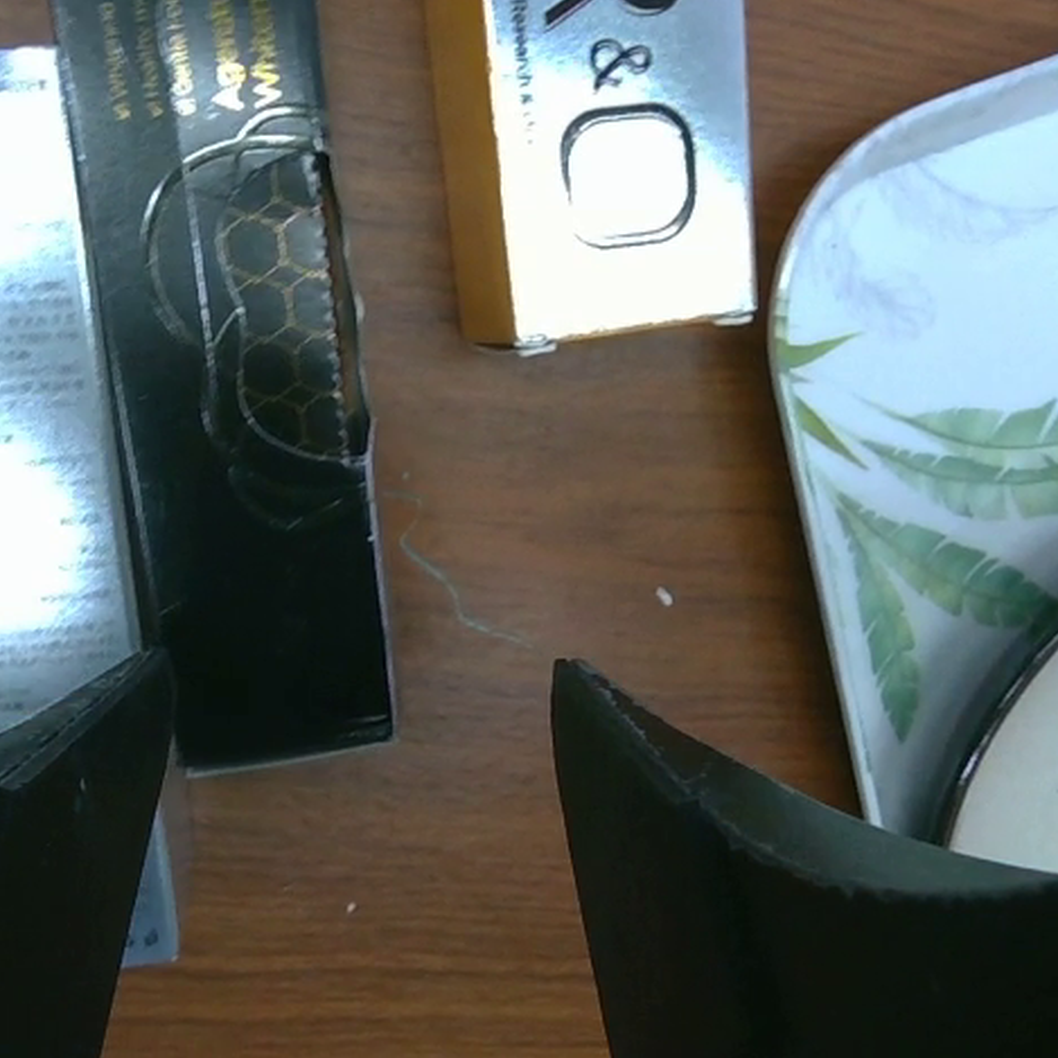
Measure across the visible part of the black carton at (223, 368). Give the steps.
True size: about 4.0 cm
Edge pixels: (115, 384), (357, 350)
Size in pixels = sqrt((357 - 115)^2 + (384 - 350)^2) = 244 px
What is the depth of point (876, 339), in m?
0.206
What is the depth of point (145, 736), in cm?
13.7
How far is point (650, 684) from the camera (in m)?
0.222
